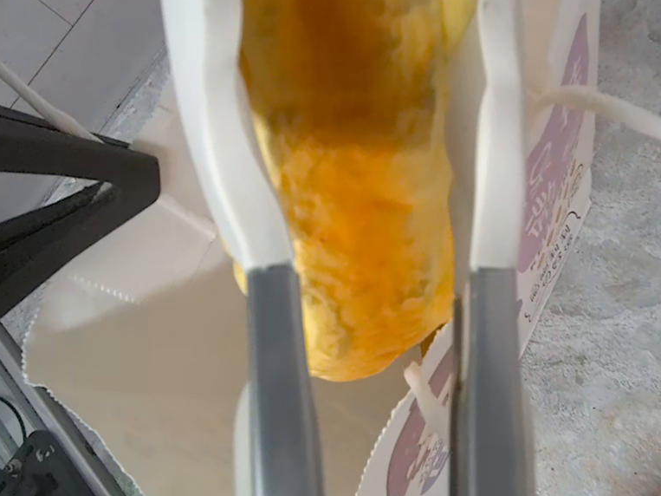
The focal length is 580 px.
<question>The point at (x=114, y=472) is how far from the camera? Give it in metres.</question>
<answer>about 0.500 metres</answer>
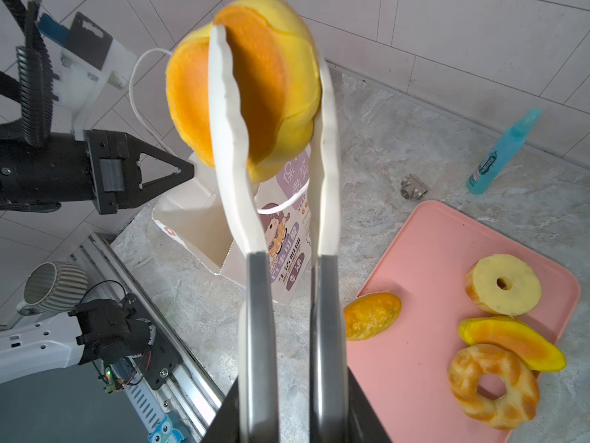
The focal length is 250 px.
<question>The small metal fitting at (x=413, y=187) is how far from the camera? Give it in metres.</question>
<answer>about 0.490 metres</answer>
